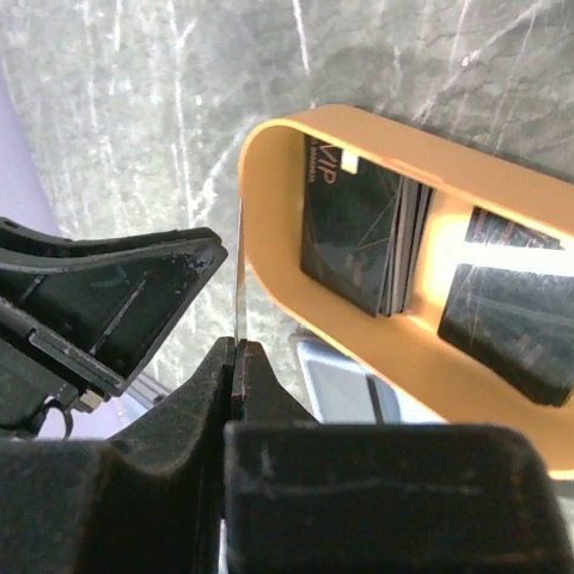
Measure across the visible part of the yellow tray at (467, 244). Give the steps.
Actual size ~ 10.9 cm
Endpoints: (394, 385), (510, 162)
Size in pixels = sqrt((510 - 394)**2 + (385 - 162)**2) = 251 px
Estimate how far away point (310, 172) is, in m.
0.248
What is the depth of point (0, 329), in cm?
23.1
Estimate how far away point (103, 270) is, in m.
0.243
